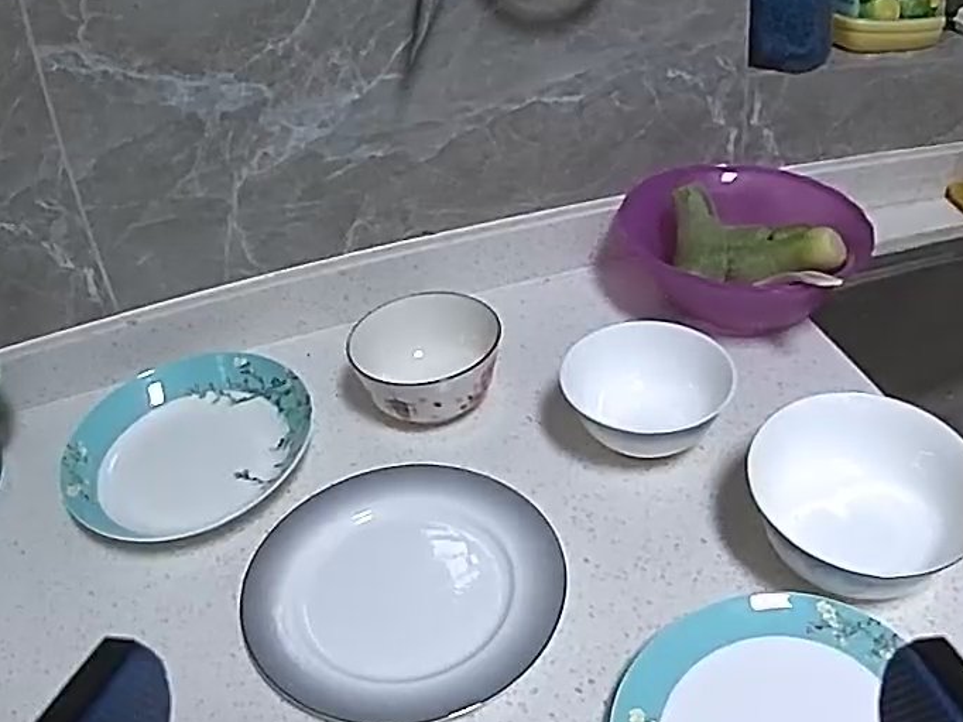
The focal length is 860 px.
Of the teal floral plate located at (x=185, y=441) and the grey-rimmed plate located at (x=403, y=594), the more distant from the viewpoint is the teal floral plate.
Comparing the sink with the white small bowl located at (x=644, y=387), the nearer to the camera is the white small bowl.
From the image, the width of the grey-rimmed plate located at (x=403, y=594) is estimated at twenty-one centimetres.
Of the purple bowl located at (x=736, y=304) and the large white bowl located at (x=866, y=495), the one nearer the lens is the large white bowl.
